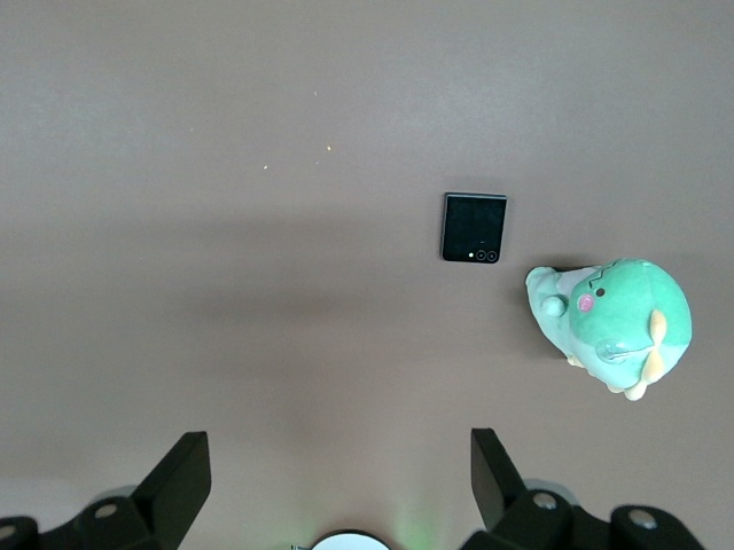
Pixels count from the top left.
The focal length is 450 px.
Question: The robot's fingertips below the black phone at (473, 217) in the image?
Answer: yes

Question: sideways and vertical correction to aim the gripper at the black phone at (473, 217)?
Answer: right by 0.139 meters, then up by 0.088 meters

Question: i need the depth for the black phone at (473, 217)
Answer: about 0.534 meters

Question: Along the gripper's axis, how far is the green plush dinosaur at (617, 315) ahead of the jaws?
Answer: about 0.230 meters

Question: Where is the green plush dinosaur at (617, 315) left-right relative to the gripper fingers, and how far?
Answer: right by 0.235 meters

